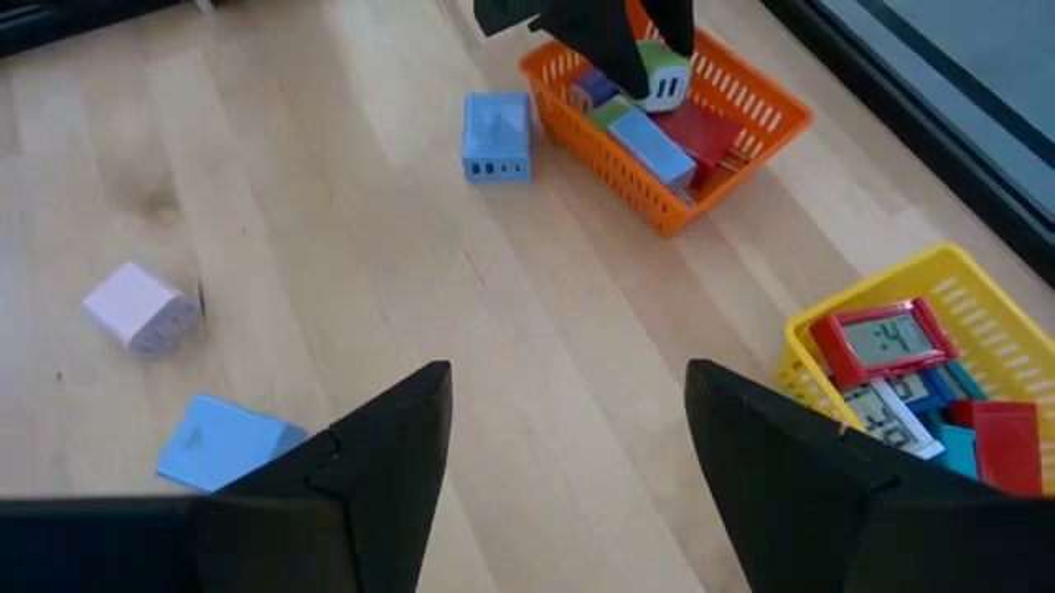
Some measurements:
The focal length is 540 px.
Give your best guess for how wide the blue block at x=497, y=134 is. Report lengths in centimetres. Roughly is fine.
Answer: 4 cm.
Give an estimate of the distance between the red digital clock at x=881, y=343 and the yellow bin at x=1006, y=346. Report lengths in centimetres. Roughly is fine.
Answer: 7 cm.
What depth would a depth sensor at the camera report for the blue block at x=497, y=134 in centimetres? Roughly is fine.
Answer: 36 cm.
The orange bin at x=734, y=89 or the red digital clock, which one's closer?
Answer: The red digital clock.
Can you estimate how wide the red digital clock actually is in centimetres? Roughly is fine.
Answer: 3 cm.
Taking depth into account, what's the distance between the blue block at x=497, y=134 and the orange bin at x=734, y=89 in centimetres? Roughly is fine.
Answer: 16 cm.
